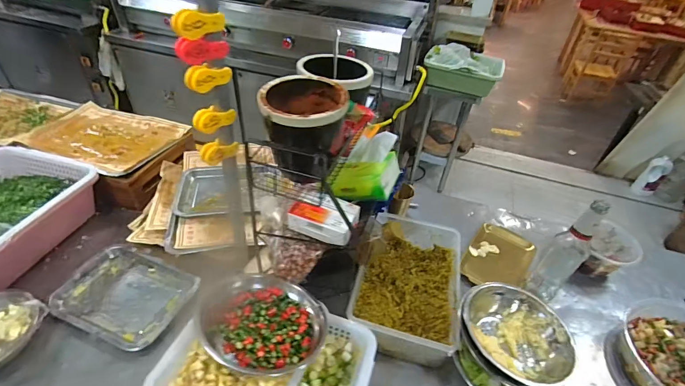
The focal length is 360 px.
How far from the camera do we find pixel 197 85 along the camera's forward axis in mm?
459

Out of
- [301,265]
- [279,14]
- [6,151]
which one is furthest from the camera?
[279,14]

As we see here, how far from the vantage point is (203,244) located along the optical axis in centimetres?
78.5

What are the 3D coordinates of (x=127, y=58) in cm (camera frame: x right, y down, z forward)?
(-116.1, -72.6, 194.8)

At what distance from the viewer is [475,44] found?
181.4cm

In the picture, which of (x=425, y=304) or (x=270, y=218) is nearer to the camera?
(x=270, y=218)

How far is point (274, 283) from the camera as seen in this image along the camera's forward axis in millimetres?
588

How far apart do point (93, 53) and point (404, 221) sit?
205.9 cm

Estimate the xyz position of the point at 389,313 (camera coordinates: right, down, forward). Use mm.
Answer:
(94, 239, 703)

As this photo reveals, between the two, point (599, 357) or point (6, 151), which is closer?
point (599, 357)

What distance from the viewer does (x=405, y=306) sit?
0.717 metres

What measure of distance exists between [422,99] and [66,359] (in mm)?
1923

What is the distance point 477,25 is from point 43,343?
2.038m

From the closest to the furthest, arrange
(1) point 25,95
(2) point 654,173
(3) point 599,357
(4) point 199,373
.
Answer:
1. (4) point 199,373
2. (3) point 599,357
3. (1) point 25,95
4. (2) point 654,173

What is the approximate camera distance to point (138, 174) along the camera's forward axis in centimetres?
86.0

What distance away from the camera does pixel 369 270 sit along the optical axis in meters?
0.758

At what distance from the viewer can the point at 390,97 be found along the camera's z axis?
1664 millimetres

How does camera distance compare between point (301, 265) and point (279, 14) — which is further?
point (279, 14)

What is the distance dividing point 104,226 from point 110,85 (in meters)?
1.609

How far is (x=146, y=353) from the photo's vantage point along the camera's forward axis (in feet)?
2.151

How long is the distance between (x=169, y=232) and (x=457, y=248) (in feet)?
2.059

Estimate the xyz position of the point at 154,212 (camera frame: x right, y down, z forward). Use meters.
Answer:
(-0.439, 0.046, 0.837)

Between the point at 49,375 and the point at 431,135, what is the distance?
1.907 m
